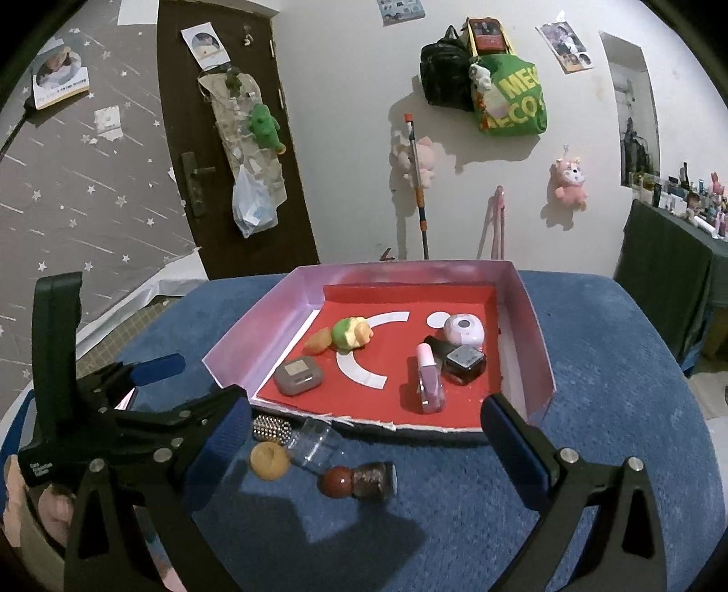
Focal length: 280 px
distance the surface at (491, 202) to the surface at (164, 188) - 54in.
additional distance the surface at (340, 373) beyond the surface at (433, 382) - 3in.
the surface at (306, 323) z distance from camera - 16in.
